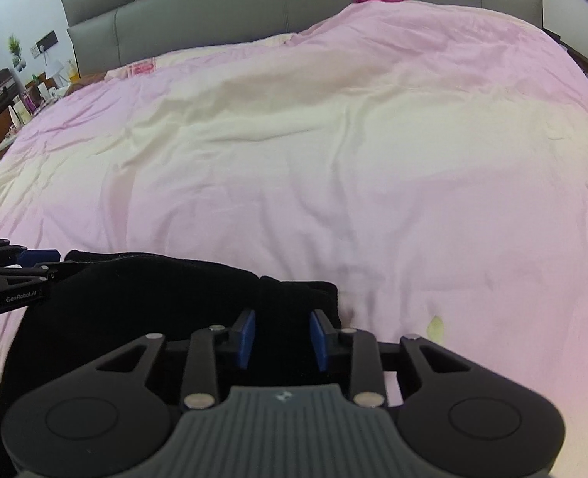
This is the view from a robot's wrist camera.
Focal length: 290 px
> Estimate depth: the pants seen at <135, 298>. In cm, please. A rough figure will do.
16cm
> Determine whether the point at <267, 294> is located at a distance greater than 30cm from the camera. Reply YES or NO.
NO
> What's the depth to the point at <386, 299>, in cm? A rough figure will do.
21cm
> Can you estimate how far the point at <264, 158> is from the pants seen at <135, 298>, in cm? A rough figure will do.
22cm
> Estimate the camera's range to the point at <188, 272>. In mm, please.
168mm
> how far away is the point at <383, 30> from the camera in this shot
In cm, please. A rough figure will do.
37cm
